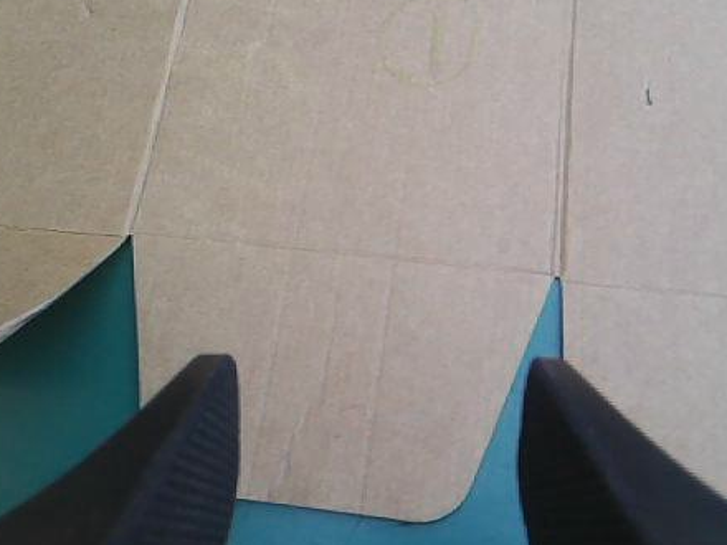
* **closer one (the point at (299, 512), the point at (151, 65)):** the point at (299, 512)
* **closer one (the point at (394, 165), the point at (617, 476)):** the point at (617, 476)
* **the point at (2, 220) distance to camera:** 36 cm
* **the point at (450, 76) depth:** 36 cm
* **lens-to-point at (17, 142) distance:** 37 cm
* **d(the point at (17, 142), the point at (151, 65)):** 7 cm
